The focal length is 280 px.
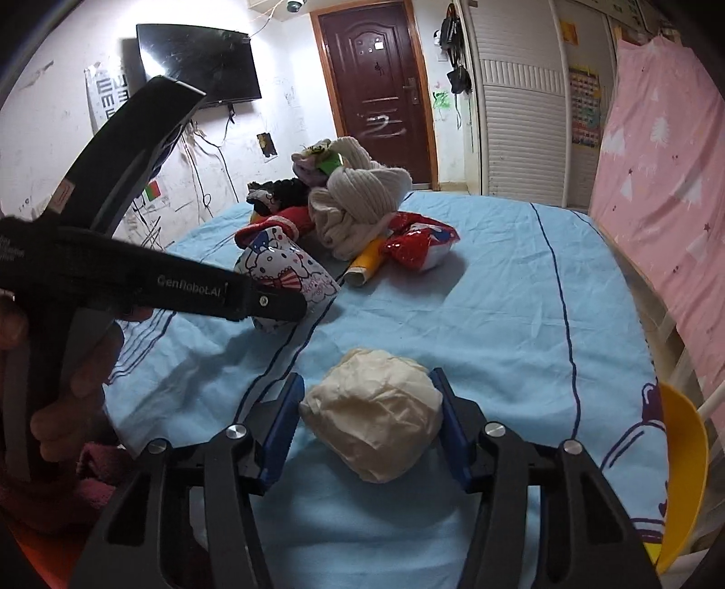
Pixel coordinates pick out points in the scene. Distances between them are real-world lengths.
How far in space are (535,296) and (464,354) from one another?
77mm

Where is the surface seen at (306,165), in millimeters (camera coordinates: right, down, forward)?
(-51, -129, 221)

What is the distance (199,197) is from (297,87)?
1.746 m

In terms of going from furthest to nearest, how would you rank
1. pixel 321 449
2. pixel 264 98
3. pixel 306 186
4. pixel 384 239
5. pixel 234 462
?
1. pixel 264 98
2. pixel 306 186
3. pixel 384 239
4. pixel 321 449
5. pixel 234 462

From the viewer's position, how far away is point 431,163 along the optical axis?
2308 millimetres

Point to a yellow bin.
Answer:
[679, 462]

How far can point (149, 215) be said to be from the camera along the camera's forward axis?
2.746ft

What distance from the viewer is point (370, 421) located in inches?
3.35

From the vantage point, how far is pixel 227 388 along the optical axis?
5.64 inches

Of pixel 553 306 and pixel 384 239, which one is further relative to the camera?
pixel 384 239

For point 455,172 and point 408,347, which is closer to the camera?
point 408,347

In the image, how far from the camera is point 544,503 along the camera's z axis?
5.4cm

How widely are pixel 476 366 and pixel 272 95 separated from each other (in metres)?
2.348

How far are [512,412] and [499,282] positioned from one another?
0.346 feet

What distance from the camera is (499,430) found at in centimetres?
7.2

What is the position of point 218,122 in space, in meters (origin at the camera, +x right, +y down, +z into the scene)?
(-0.802, -1.034, 1.121)

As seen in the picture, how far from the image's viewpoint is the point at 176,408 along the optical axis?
0.439ft

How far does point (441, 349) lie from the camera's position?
0.475 ft

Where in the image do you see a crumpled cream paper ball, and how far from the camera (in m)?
[376, 417], 0.085 m
